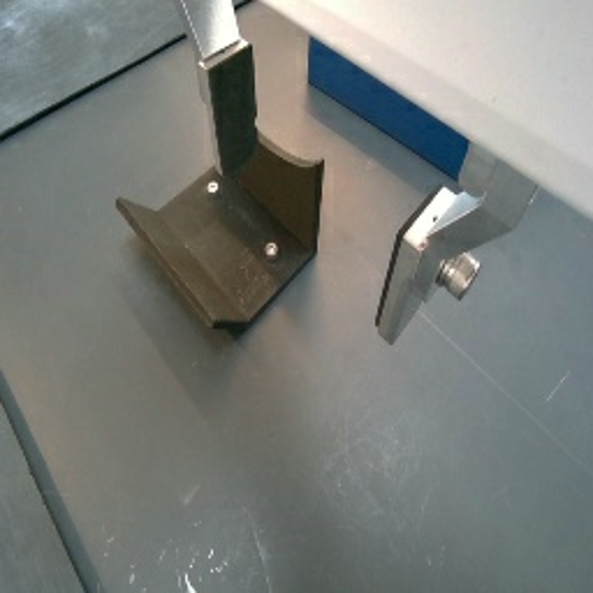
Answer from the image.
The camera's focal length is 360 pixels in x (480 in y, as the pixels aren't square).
Estimate, in the real 3D scene, the distance from the point at (66, 385) to the point at (28, 223). In cm, please. Round it. Spell it out.

fourteen centimetres

what depth is the point at (63, 302) at
In cm, please. Round it. Spell it out.

twenty-eight centimetres

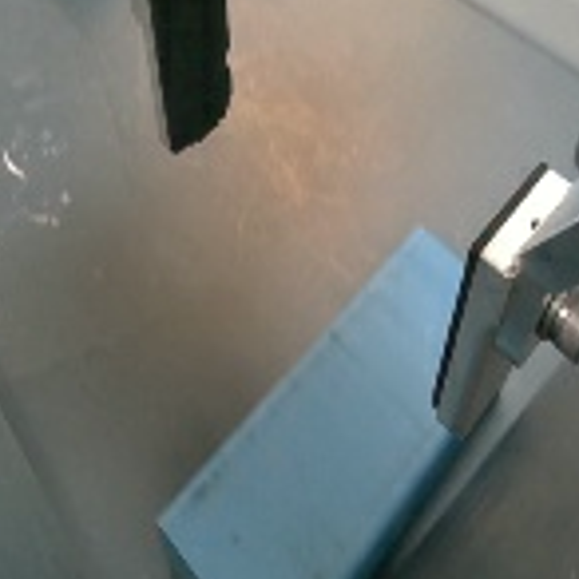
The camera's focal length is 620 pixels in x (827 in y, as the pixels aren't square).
Estimate, in the real 3D scene, the distance from the point at (148, 307) to the point at (224, 465). In cm, please. Round it. Spell it out.

seven centimetres

what depth is the point at (224, 465) at
In cm, please. Round it. Spell it out.

fifteen centimetres

